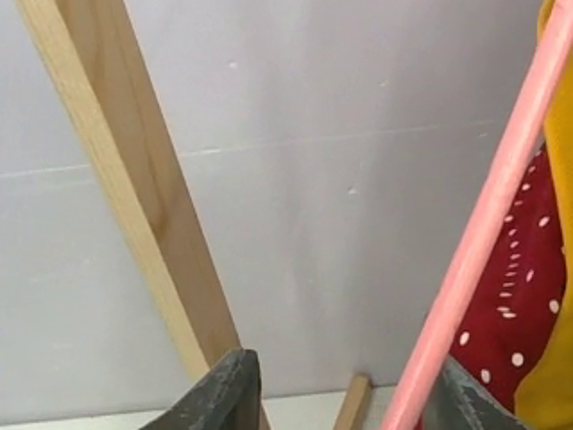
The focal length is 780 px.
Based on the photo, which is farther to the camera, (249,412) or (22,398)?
(22,398)

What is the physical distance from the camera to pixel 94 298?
489mm

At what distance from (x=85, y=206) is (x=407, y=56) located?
0.633 ft

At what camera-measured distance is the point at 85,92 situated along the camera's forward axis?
0.199 metres

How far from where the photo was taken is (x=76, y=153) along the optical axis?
16.05 inches

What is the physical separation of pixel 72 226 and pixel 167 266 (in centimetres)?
21.4

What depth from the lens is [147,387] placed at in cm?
55.8

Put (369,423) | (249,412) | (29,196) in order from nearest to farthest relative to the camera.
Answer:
(249,412) < (29,196) < (369,423)

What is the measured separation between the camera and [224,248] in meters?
0.455

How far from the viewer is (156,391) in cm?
56.3

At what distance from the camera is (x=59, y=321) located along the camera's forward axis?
504 mm

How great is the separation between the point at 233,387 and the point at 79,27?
0.351ft

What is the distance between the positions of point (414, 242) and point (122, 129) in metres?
0.268

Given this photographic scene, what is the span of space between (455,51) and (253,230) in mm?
154

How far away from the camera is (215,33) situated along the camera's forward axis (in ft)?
1.171

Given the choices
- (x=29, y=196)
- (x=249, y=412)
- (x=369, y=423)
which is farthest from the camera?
(x=369, y=423)

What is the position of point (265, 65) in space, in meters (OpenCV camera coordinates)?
(-0.009, -0.069, 0.368)

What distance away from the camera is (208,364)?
28.7 cm

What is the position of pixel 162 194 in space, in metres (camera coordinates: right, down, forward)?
(-0.037, -0.006, 0.236)

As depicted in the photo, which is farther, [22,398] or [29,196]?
[22,398]

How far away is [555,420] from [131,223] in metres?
0.132

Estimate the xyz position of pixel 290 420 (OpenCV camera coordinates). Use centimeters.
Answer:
(0.4, 14.7, 54.8)
